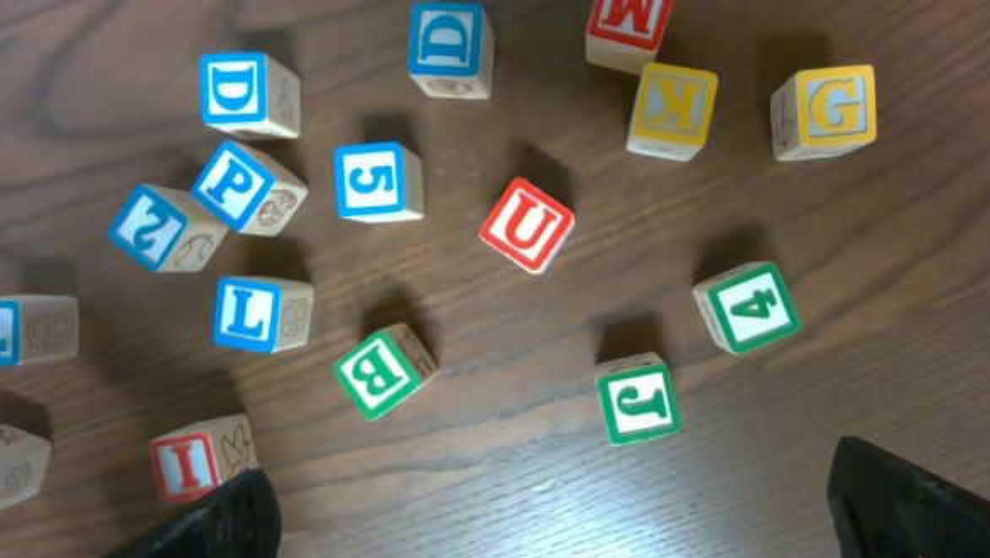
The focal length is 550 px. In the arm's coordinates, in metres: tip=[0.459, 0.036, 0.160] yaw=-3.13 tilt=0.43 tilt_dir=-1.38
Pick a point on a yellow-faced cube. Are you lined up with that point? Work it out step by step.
Yellow-faced cube: pixel (823, 120)
Spot straight below the gripper: (566, 374)
Error right in the picture ~ 0.103 m
Error up in the picture ~ 0.108 m
Picture right, in the arm's axes = (cos(yaw), sin(yaw)) = (cos(-3.13), sin(-3.13)) = (-1.000, -0.012)
Picture up, in the arm's axes = (-sin(yaw), cos(yaw)) = (0.012, -1.000)
Move = error right * picture right + error up * picture up = 0.103 * (-1.000, -0.012) + 0.108 * (0.012, -1.000) = (-0.102, -0.109) m
New position = tip + move = (0.459, 0.036) + (-0.102, -0.109) = (0.357, -0.073) m
Length of the move = sqrt((-0.102)**2 + (-0.109)**2) = 0.149 m
Lined up (within 0.02 m)? 0.149 >= 0.02, so no
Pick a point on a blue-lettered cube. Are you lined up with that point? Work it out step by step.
Blue-lettered cube: pixel (249, 191)
Spot straight below the gripper: (566, 374)
Error right in the picture ~ -0.137 m
Error up in the picture ~ 0.082 m
Picture right, in the arm's axes = (cos(yaw), sin(yaw)) = (cos(-3.13), sin(-3.13)) = (-1.000, -0.012)
Picture up, in the arm's axes = (-sin(yaw), cos(yaw)) = (0.012, -1.000)
Move = error right * picture right + error up * picture up = -0.137 * (-1.000, -0.012) + 0.082 * (0.012, -1.000) = (0.138, -0.080) m
New position = tip + move = (0.459, 0.036) + (0.138, -0.080) = (0.597, -0.044) m
Length of the move = sqrt(0.138**2 + (-0.080)**2) = 0.160 m
Lined up (within 0.02 m)? 0.160 >= 0.02, so no
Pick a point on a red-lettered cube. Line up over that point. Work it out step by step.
Red-lettered cube: pixel (527, 227)
Spot straight below the gripper: (566, 374)
Error right in the picture ~ -0.015 m
Error up in the picture ~ 0.065 m
Picture right, in the arm's axes = (cos(yaw), sin(yaw)) = (cos(-3.13), sin(-3.13)) = (-1.000, -0.012)
Picture up, in the arm's axes = (-sin(yaw), cos(yaw)) = (0.012, -1.000)
Move = error right * picture right + error up * picture up = -0.015 * (-1.000, -0.012) + 0.065 * (0.012, -1.000) = (0.016, -0.065) m
New position = tip + move = (0.459, 0.036) + (0.016, -0.065) = (0.475, -0.029) m
Length of the move = sqrt(0.016**2 + (-0.065)**2) = 0.067 m
Already lined up (within 0.02 m)? 0.067 >= 0.02, so no
